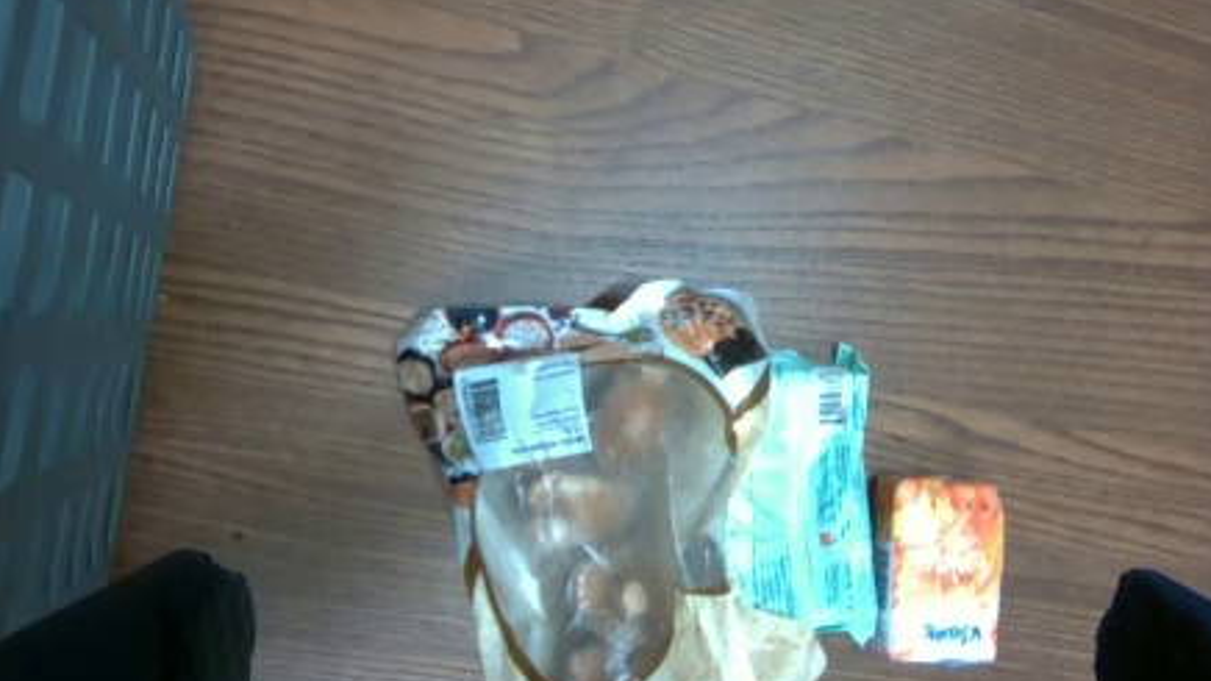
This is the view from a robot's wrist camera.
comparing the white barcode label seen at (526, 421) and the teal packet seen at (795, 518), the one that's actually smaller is the white barcode label.
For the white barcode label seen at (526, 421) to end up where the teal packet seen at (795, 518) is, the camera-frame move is 106 millimetres to the right, 45 millimetres down and 34 millimetres forward.
